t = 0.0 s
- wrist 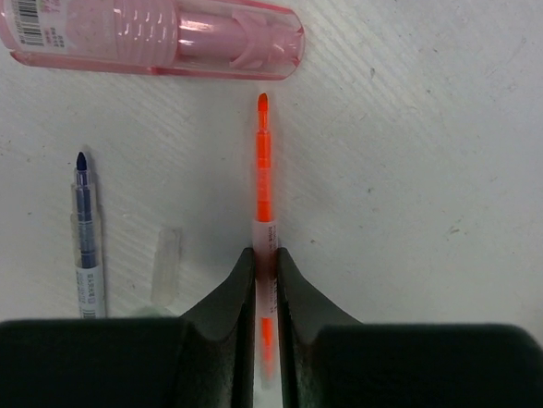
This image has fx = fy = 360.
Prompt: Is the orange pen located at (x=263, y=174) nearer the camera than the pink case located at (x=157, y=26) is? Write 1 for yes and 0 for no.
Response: 0

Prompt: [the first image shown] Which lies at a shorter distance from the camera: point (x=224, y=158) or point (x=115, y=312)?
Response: point (x=224, y=158)

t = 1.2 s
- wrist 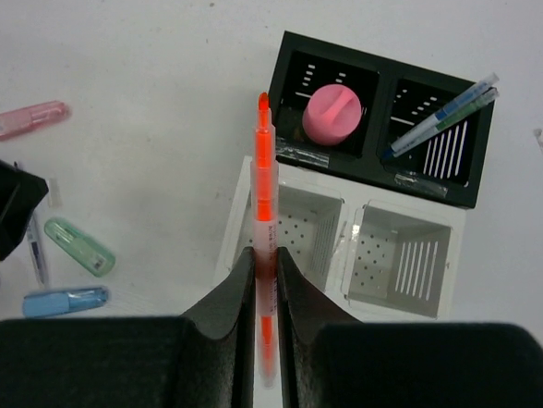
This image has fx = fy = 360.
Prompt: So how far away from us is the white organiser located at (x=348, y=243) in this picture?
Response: 28.5 centimeters

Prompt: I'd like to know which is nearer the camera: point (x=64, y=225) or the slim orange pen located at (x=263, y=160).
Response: the slim orange pen located at (x=263, y=160)

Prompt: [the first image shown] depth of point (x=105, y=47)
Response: 10.0 centimeters

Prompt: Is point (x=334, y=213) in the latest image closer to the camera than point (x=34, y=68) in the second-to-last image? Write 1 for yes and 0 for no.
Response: 0

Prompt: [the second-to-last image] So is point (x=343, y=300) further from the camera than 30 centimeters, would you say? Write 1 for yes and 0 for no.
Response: 0

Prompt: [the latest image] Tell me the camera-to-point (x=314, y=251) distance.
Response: 36.1 centimeters

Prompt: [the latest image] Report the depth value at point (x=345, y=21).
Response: 44.3 centimeters

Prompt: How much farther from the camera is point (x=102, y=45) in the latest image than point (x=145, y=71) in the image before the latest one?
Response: 31.3 centimeters

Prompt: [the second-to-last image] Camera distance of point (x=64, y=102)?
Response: 11.7 centimeters

